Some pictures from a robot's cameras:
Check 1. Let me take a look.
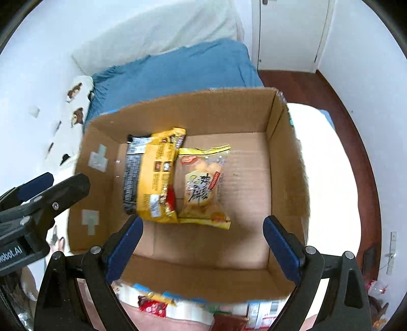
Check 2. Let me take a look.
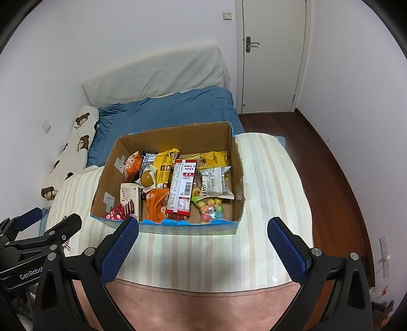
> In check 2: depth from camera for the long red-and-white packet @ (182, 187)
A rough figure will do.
~398 mm.
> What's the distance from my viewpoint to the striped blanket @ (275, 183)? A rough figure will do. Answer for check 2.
~409 mm.
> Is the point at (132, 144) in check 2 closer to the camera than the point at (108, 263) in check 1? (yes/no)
No.
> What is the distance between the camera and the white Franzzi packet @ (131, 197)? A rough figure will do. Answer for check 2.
~390 mm.
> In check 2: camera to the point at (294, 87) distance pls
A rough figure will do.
~1622 mm.
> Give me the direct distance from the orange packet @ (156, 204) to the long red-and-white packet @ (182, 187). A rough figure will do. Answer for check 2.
~78 mm.
